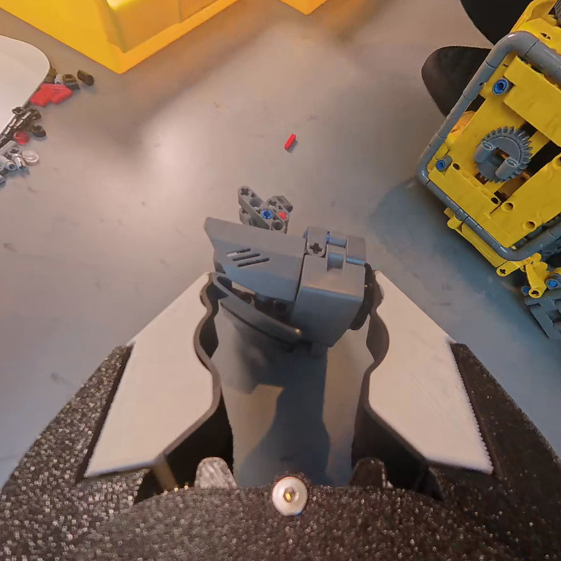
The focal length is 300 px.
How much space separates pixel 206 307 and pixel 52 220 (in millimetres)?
149

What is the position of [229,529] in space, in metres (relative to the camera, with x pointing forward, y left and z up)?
(0.045, 0.008, -0.040)

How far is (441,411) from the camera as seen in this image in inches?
2.63

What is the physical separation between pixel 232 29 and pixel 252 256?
31.6 centimetres

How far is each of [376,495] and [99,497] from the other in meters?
0.050

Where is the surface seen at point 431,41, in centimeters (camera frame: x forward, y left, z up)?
(38.5, -18.8, 28.8)

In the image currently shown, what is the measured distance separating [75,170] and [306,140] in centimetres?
17.3

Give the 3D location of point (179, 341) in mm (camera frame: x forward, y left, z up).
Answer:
(93, 30, -19)

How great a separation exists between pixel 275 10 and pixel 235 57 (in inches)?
4.11

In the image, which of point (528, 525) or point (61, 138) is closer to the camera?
point (528, 525)

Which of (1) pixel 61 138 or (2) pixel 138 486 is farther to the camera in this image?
(1) pixel 61 138

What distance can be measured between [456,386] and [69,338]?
183mm

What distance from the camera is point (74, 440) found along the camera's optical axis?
0.065 metres

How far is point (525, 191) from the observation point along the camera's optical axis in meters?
0.166

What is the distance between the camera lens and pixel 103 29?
236 mm

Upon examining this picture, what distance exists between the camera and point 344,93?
30.8cm

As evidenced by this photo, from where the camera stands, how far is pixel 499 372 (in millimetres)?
192

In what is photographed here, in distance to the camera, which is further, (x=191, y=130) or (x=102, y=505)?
(x=191, y=130)

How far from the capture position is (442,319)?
0.672ft

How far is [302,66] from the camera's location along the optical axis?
31.7cm

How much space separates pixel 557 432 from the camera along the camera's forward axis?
0.177 m
